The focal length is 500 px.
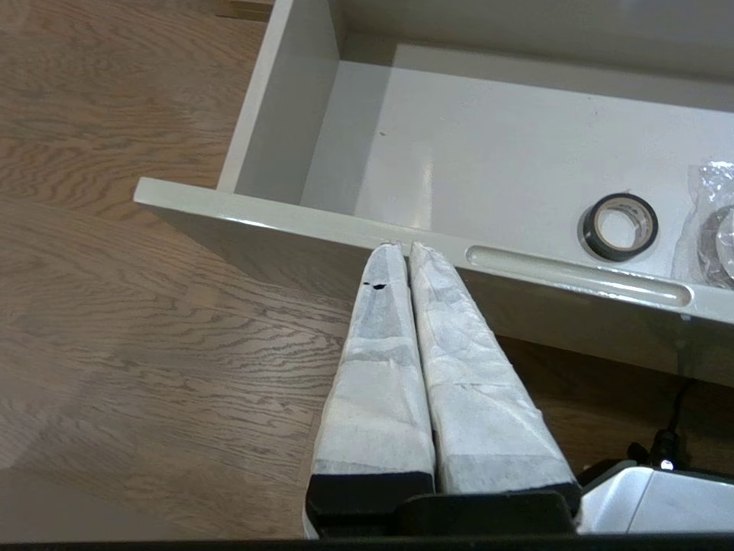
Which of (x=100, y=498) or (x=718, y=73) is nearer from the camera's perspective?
(x=718, y=73)

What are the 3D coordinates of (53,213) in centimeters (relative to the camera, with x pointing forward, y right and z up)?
(107.0, -68.6, 13.6)

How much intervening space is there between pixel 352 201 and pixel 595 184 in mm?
252

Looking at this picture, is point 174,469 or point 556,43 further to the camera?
point 174,469

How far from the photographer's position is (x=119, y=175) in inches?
41.97

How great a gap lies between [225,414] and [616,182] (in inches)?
28.91

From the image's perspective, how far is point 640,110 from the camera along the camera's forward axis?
1.701 feet

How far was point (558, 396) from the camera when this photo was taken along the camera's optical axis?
81.9cm

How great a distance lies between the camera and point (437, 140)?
0.54 metres

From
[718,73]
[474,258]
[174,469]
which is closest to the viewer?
[474,258]

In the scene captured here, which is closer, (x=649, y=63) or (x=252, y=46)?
(x=649, y=63)

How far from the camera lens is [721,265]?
465 millimetres

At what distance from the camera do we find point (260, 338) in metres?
0.93

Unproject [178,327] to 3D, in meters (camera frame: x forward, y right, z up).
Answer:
(0.957, -0.367, -0.102)

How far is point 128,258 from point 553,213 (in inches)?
33.44

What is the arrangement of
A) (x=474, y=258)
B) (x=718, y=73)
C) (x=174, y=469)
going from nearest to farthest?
1. (x=474, y=258)
2. (x=718, y=73)
3. (x=174, y=469)

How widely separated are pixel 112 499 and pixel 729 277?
1.00m

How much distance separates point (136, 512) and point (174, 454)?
0.384ft

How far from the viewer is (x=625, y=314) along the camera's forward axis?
0.31 m

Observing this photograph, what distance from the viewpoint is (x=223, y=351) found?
0.93 meters

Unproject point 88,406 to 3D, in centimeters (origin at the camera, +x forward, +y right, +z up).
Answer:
(94.5, -54.0, -25.4)

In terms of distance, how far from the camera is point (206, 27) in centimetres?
113.5

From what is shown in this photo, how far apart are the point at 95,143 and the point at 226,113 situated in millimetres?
311
